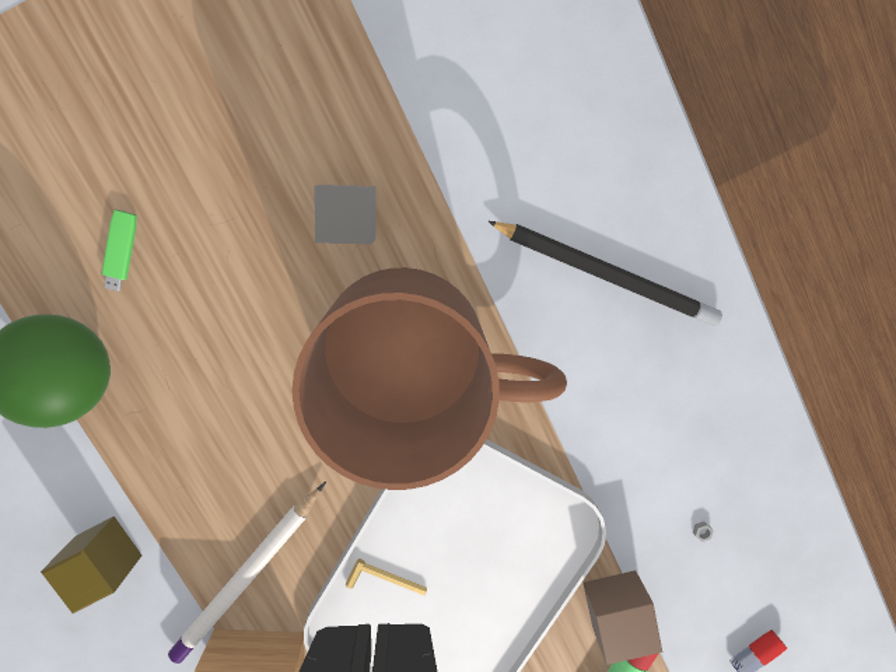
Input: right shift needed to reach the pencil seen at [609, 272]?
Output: yes
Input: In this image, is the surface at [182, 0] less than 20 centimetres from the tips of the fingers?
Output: no
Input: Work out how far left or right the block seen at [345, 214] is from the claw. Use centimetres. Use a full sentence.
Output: For the fingers to line up with the block seen at [345, 214], the hand should shift 3.2 centimetres left.
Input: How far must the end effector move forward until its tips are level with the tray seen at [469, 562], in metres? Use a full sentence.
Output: In the pointing direction, the distance still to close between the jaws and the tray seen at [469, 562] is 0.267 metres.
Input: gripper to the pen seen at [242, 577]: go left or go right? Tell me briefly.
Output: The pen seen at [242, 577] lies to the gripper's left.
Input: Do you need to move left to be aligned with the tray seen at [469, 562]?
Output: no
